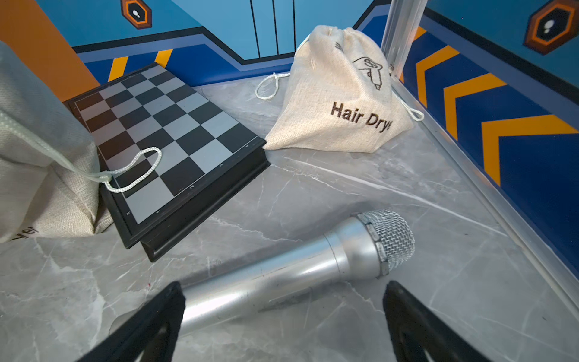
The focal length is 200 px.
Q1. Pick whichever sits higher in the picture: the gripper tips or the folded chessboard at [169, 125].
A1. the folded chessboard at [169, 125]

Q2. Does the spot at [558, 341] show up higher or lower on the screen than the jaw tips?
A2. lower

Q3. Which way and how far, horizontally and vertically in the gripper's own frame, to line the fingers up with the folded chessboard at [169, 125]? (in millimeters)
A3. 151mm to the left; 26mm up

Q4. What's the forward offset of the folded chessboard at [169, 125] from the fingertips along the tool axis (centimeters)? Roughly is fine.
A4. 20cm

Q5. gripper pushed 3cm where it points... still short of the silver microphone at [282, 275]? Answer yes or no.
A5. yes

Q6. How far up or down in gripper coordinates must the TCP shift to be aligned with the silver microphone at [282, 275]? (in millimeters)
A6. 40mm down

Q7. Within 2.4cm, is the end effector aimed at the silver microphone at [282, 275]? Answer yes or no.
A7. no

